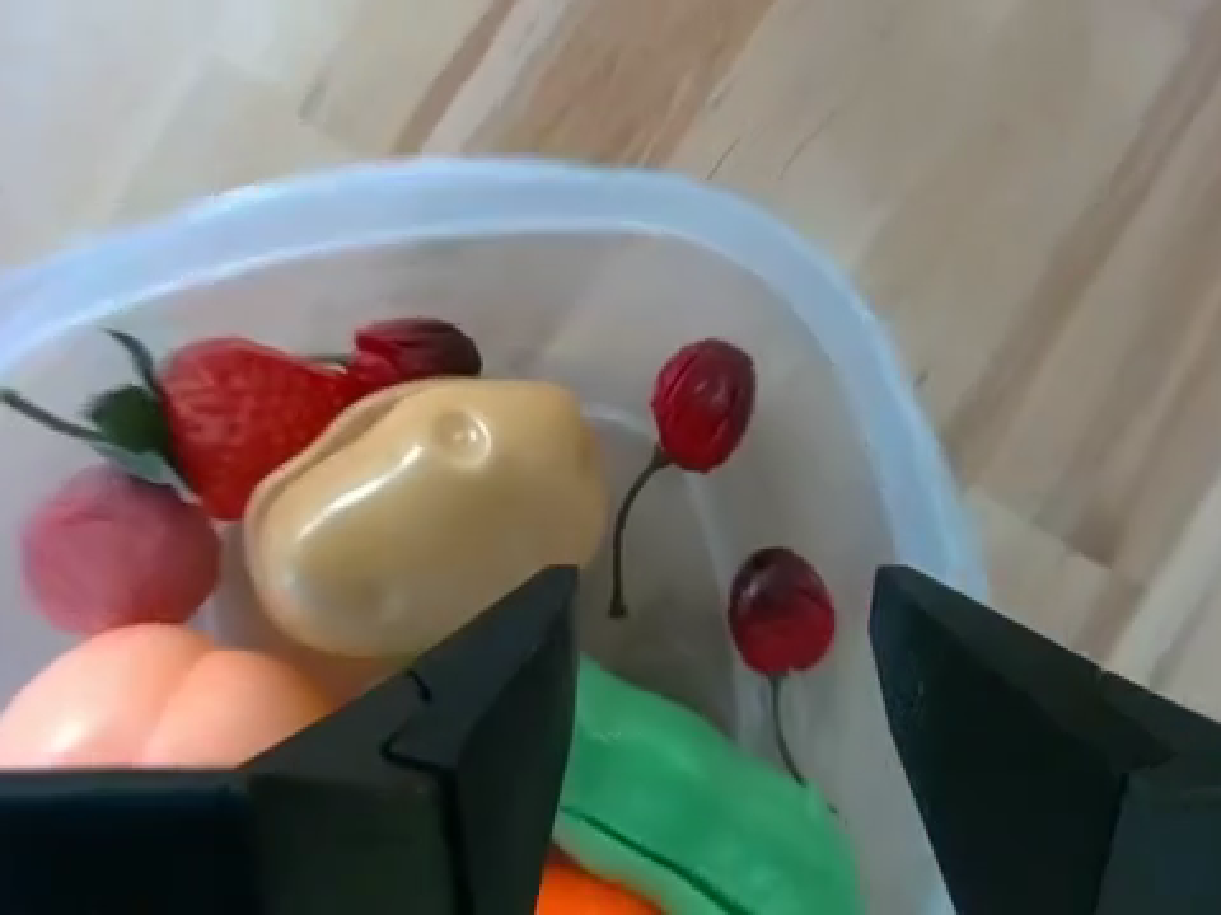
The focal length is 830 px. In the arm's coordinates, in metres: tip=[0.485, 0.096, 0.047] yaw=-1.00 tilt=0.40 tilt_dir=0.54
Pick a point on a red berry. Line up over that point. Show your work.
Red berry: at (120, 545)
Spot straight below the gripper: (717, 577)
Error right in the picture: about -0.095 m
Error up in the picture: about 0.008 m
Picture right, in the arm's axes = (cos(yaw), sin(yaw)) = (cos(-1.00), sin(-1.00)) = (0.540, -0.841)
Picture up, in the arm's axes = (-sin(yaw), cos(yaw)) = (0.841, 0.540)
Move = error right * picture right + error up * picture up = -0.095 * (0.540, -0.841) + 0.008 * (0.841, 0.540) = (-0.045, 0.084) m
Target = tip + move = (0.485, 0.096) + (-0.045, 0.084) = (0.440, 0.180) m
Distance to move = sqrt((-0.045)^2 + 0.084^2) = 0.095 m
Lined up to begin with (within 0.02 m)? 0.095 >= 0.02, so no
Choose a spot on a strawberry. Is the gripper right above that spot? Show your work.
Strawberry: at (250, 402)
Spot straight below the gripper: (717, 577)
Error right in the picture: about -0.075 m
Error up in the picture: about 0.030 m
Picture right, in the arm's axes = (cos(yaw), sin(yaw)) = (cos(-1.00), sin(-1.00)) = (0.540, -0.841)
Picture up, in the arm's axes = (-sin(yaw), cos(yaw)) = (0.841, 0.540)
Move = error right * picture right + error up * picture up = -0.075 * (0.540, -0.841) + 0.030 * (0.841, 0.540) = (-0.015, 0.079) m
Target = tip + move = (0.485, 0.096) + (-0.015, 0.079) = (0.470, 0.175) m
Distance to move = sqrt((-0.015)^2 + 0.079^2) = 0.080 m
Lined up (within 0.02 m)? 0.080 >= 0.02, so no
